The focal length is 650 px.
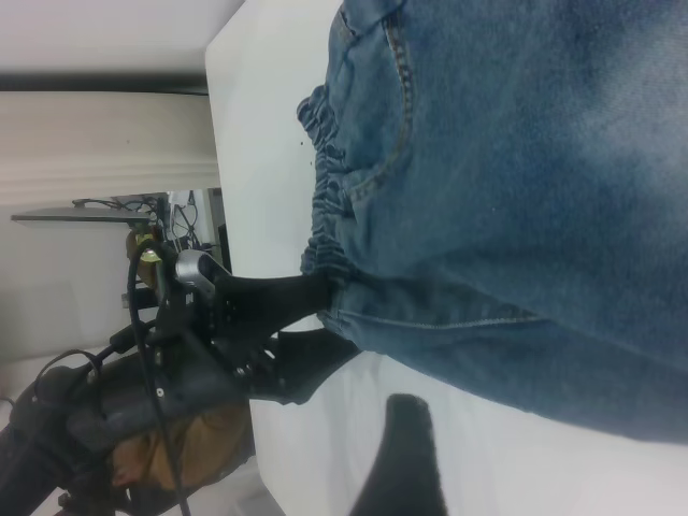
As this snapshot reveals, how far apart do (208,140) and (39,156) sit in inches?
8.81

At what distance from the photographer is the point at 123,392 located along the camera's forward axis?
1.331ft

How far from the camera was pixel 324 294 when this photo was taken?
0.425 metres

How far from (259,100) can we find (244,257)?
0.749 feet

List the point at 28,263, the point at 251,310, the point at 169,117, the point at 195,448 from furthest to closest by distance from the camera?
1. the point at 28,263
2. the point at 195,448
3. the point at 169,117
4. the point at 251,310

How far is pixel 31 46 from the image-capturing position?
2.557 ft

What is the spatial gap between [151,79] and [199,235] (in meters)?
0.878

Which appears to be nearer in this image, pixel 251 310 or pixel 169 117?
pixel 251 310

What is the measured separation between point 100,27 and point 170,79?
22.8cm

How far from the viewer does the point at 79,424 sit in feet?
1.344

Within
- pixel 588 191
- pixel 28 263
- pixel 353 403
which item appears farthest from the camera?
pixel 28 263

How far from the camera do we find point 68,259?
2826 millimetres

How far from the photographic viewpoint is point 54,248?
2.793 meters

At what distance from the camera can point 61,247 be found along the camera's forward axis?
280.4cm

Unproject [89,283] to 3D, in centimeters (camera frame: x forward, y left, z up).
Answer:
(288.8, 108.9, -8.6)

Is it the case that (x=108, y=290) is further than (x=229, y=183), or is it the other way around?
(x=108, y=290)

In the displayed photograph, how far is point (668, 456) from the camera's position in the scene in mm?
261

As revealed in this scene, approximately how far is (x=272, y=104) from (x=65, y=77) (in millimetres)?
428

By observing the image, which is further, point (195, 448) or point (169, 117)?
point (195, 448)

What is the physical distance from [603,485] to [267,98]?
0.484 metres

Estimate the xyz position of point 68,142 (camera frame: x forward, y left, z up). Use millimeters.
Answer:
(866, 354, 159)

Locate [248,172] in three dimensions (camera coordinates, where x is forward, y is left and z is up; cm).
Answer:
(75.9, 10.3, 10.6)

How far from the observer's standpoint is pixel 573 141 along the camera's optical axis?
248 mm
